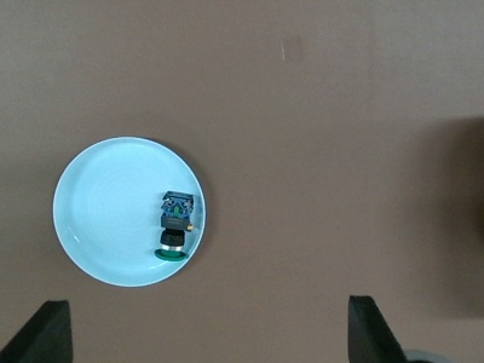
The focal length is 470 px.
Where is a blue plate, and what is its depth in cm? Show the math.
Pixel: (99, 208)
Edges: (75, 158), (183, 266)
Span in the image = sqrt((183 - 75)^2 + (266 - 158)^2) = 153 px
Physical span ≈ 18.5 cm
Depth = focal length * physical span / span in the image = 470 * 18.5 / 153 = 56.8 cm
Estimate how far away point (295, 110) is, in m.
0.571
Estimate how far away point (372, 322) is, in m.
0.129
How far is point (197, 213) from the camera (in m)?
0.572
